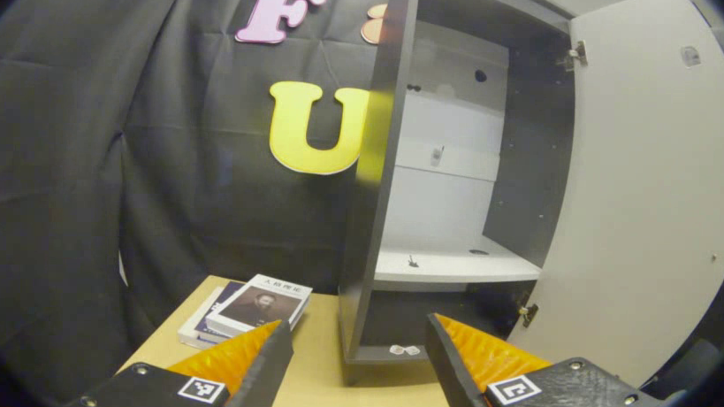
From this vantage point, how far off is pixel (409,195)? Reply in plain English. The distance between the lens and pixel (409,195) is 71.4 cm.
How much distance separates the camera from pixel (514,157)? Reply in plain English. The estimated depth of pixel (514,157) from the camera is 64.6 cm.
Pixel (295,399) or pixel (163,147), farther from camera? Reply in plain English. Comparing pixel (295,399) with pixel (163,147), the object at greater depth is pixel (163,147).
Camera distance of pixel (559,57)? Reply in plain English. The range from the camera to pixel (559,57) is 44.4 cm.
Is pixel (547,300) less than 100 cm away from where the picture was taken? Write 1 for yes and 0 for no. 1
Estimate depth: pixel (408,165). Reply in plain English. The range from the camera to pixel (408,165) is 69.6 cm.
